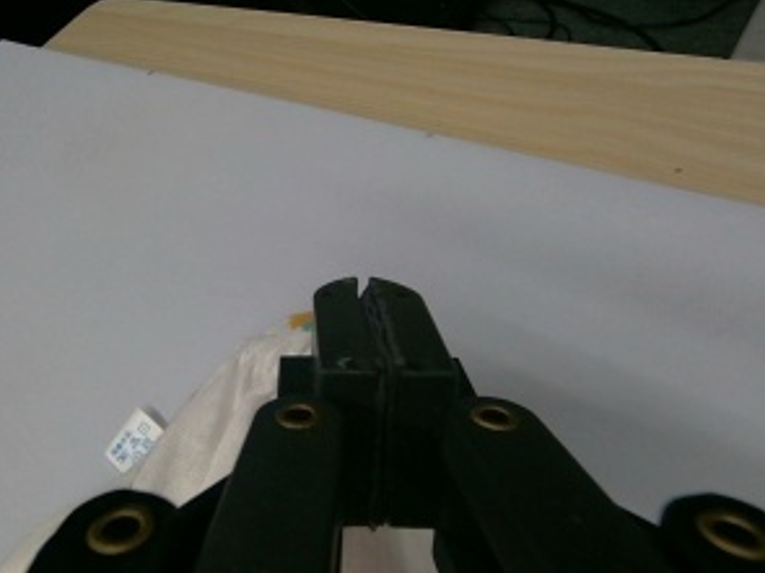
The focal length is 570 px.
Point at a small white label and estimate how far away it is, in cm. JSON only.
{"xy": [133, 444], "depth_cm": 20.2}
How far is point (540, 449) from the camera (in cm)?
6.6
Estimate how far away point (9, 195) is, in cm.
32.9
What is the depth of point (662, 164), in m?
0.227
